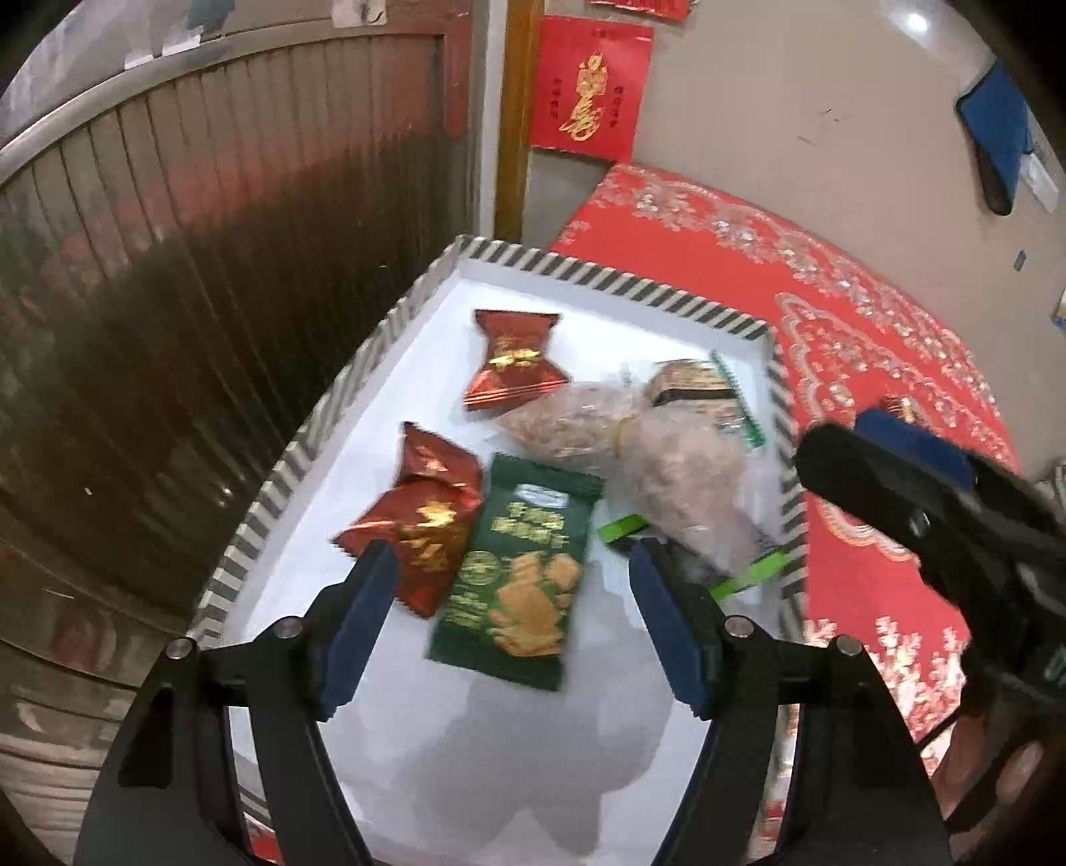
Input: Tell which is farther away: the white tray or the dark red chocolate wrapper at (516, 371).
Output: dark red chocolate wrapper
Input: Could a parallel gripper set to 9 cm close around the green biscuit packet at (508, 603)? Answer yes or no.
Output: yes
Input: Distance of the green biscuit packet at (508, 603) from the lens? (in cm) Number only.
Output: 14.9
